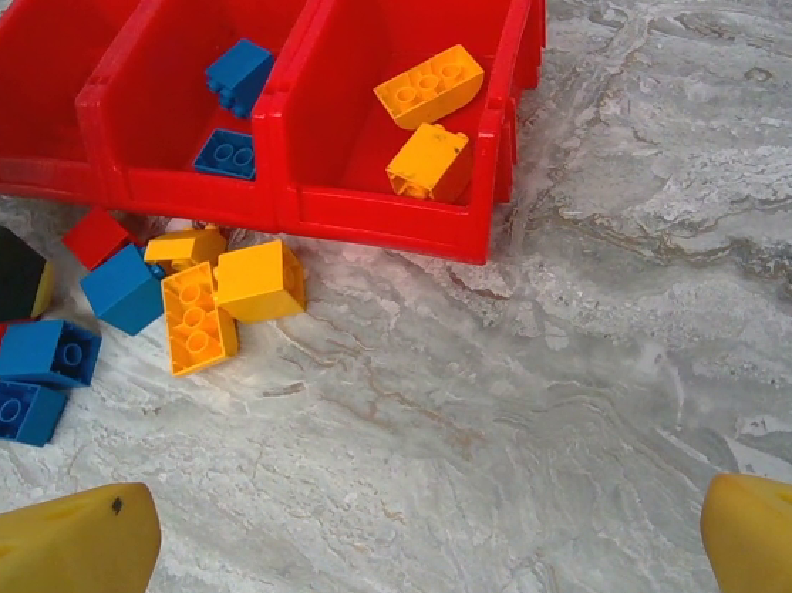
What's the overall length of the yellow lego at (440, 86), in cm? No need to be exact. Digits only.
6
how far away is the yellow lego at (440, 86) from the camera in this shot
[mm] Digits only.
342
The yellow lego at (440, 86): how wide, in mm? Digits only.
36
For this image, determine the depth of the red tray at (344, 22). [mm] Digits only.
324
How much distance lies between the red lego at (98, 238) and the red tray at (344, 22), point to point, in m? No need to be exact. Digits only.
0.20
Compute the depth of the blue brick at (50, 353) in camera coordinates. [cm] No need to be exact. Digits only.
31
